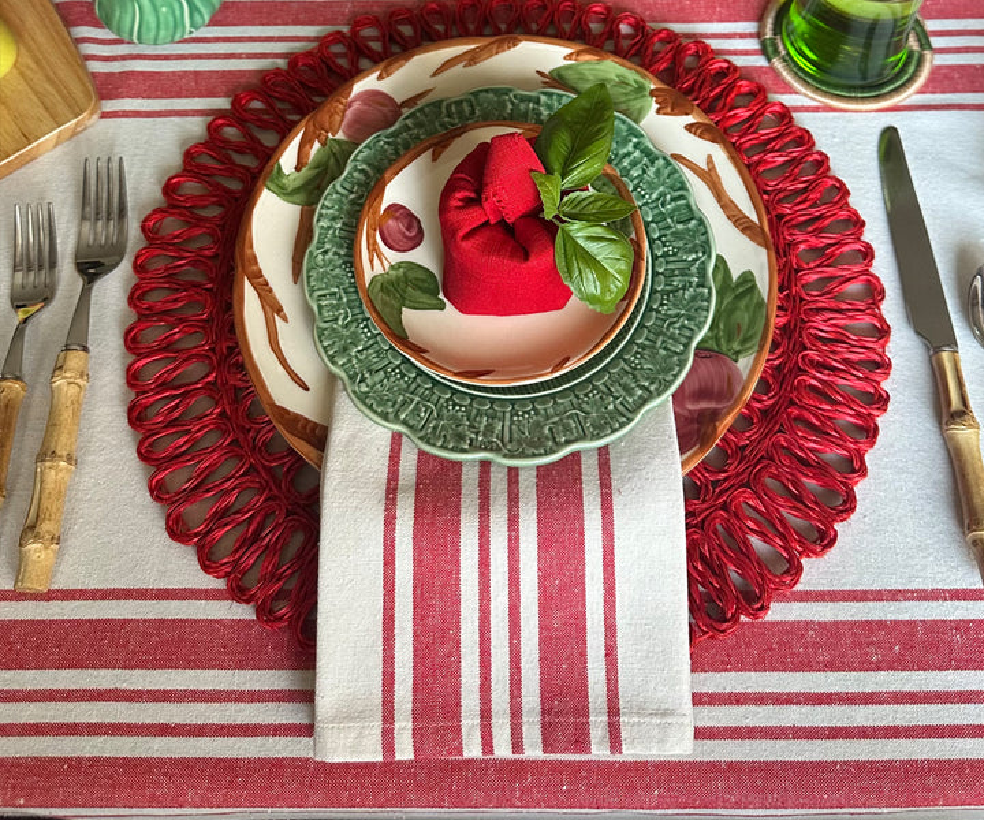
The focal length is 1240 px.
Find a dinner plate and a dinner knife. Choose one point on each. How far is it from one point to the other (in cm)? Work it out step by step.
Dinner plate: pixel (463, 73), depth ≈ 66.4 cm
Dinner knife: pixel (932, 335), depth ≈ 63.7 cm
Offset in the image plane ≈ 28.1 cm
Depth offset = 66.4 − 63.7 = 2.7 cm
Distance = √(offset in the image plane² + depth offset²) = √(28.1² + 2.7²) = 28.2 cm
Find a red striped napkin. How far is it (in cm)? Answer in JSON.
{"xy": [500, 602], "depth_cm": 57.6}
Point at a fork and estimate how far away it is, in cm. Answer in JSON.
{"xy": [71, 371], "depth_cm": 63.1}
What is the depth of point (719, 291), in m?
0.619
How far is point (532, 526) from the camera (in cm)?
57.8
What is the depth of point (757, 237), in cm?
62.8
